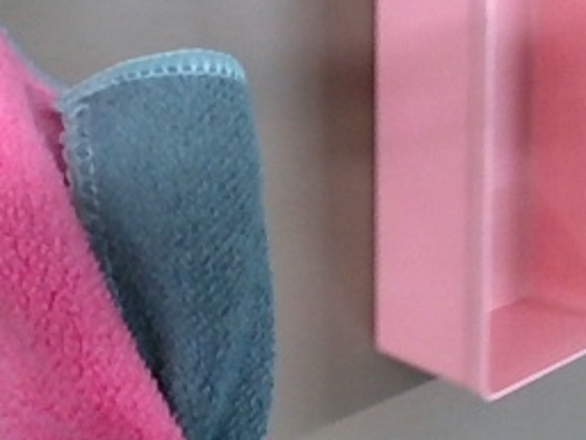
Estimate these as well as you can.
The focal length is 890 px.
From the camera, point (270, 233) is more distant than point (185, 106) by 17.5 inches.
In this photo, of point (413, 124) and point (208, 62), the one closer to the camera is point (208, 62).
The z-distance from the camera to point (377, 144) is 26.0 inches.
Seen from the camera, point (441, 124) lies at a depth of 24.4 inches.
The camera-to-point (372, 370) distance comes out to 27.4 inches.
